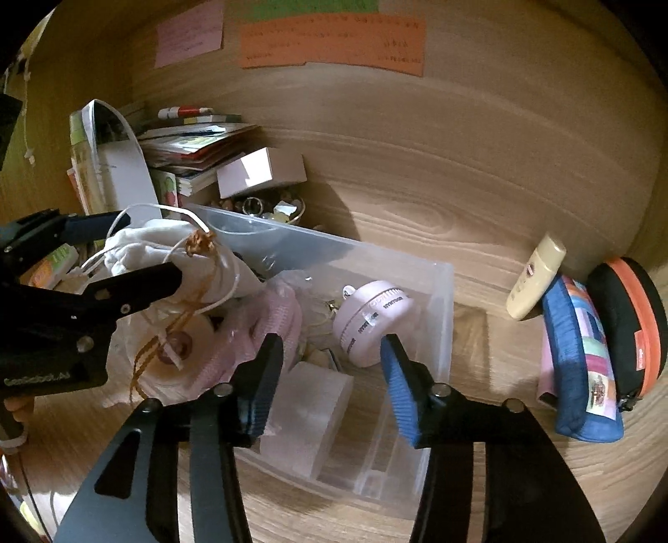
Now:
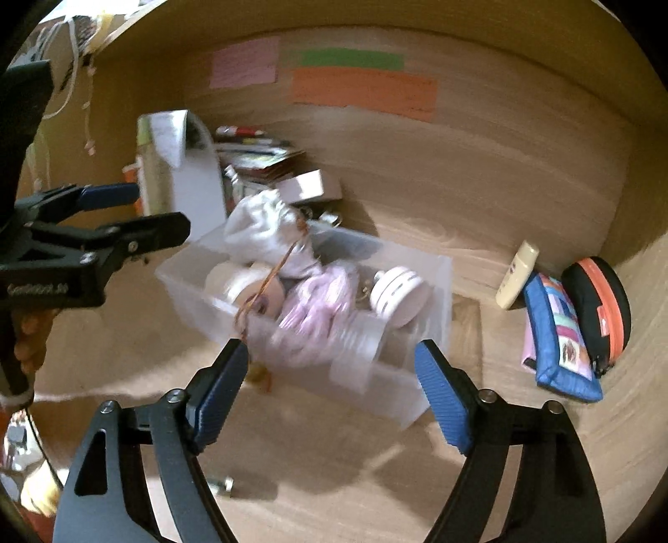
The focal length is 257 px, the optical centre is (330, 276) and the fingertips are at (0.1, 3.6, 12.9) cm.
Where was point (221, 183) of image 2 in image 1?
[150, 177]
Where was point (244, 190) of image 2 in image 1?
[179, 183]
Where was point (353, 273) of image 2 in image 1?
[305, 294]
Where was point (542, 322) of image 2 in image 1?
[568, 348]
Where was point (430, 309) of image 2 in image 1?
[422, 335]
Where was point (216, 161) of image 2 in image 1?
[141, 153]
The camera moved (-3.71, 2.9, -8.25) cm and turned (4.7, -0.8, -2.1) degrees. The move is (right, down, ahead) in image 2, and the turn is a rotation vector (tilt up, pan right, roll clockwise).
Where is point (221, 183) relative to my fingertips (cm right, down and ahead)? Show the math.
Same point in image 1: (150, 177)
Lens distortion: too large to triangulate
Estimated depth ~ 29.6 cm
Right of the camera ~ -14.2 cm
Down from the camera ~ -12.0 cm
From the fingertips = (right, down, depth) - fingertips = (-14.2, -12.0, 29.6) - (0.1, 3.6, 12.9) = (-14.3, -15.6, 16.7) cm
Between the fingers? no
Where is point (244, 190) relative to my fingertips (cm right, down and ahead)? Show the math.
Same point in image 1: (179, 183)
Lens distortion: too large to triangulate
Estimated depth ~ 31.5 cm
Right of the camera ~ -11.4 cm
Down from the camera ~ -11.4 cm
From the fingertips = (right, down, depth) - fingertips = (-11.4, -11.4, 31.5) - (0.1, 3.6, 12.9) = (-11.5, -15.0, 18.6) cm
Between the fingers? no
